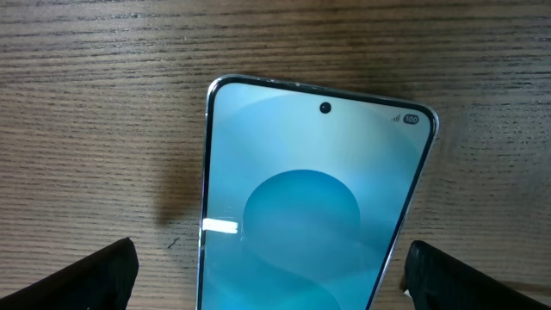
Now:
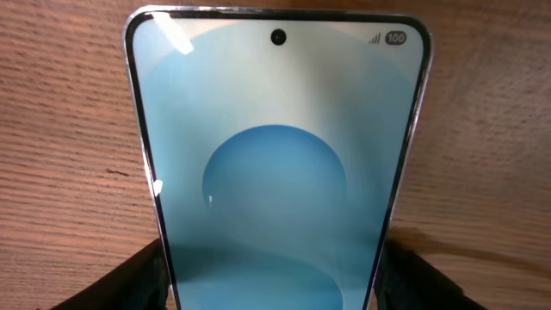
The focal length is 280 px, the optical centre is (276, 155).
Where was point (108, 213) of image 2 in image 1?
[165, 276]
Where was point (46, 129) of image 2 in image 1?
[117, 216]
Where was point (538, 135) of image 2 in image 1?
[529, 176]
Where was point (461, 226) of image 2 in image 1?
[476, 260]
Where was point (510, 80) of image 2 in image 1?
[490, 135]
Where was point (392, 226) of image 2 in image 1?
hidden
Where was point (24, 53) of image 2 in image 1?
[102, 165]
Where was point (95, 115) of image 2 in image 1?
[152, 203]
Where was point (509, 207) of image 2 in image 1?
[519, 239]
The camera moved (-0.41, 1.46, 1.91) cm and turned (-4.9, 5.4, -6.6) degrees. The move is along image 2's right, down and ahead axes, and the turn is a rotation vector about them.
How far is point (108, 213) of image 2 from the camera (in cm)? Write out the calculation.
Same point in image 1: (165, 276)
Lens distortion: small
Without the rotation = (165, 276) rotated by (4.9, -5.4, 6.6) degrees = (125, 238)
Shift in y = 238 - 213 = 25 px
Pixels from centre = 238 - 155 = 83 px
Depth = (focal length * move down - pixels from centre * move ahead) / shift = (280 * 1.46 - 83 * 1.91) / 25 = (408.8 - 158.53) / 25 = 250.27 / 25 = 10.0 cm
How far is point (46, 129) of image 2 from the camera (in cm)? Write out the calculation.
Same point in image 1: (117, 216)
Lens distortion: small
Without the rotation = (117, 216) rotated by (4.9, -5.4, 6.6) degrees = (77, 173)
Shift in y = 173 - 129 = 44 px
Pixels from centre = 173 - 155 = 18 px
Depth = (focal length * move down - pixels from centre * move ahead) / shift = (280 * 1.46 - 18 * 1.91) / 44 = (408.8 - 34.38) / 44 = 374.42 / 44 = 8.5 cm
